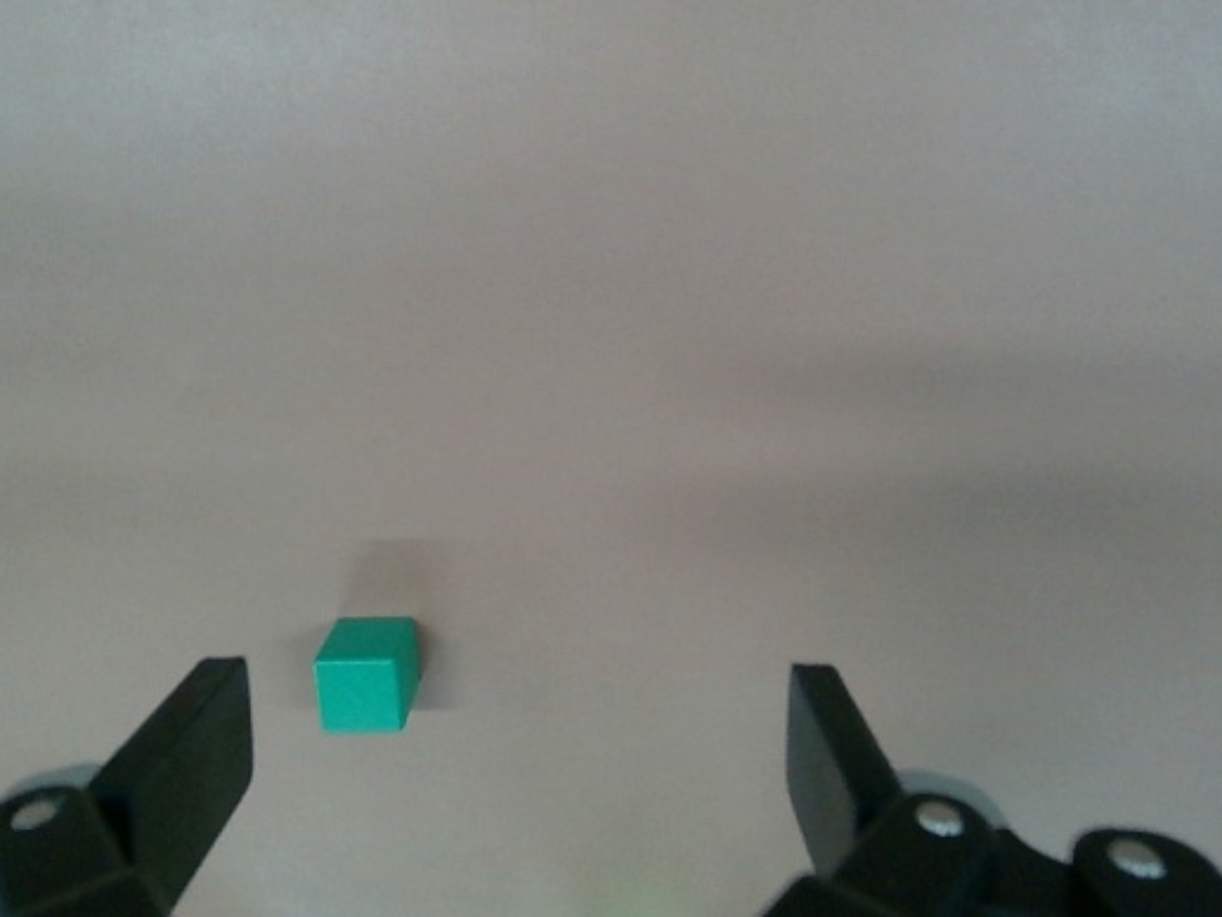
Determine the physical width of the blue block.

Looks like 6.3 cm.

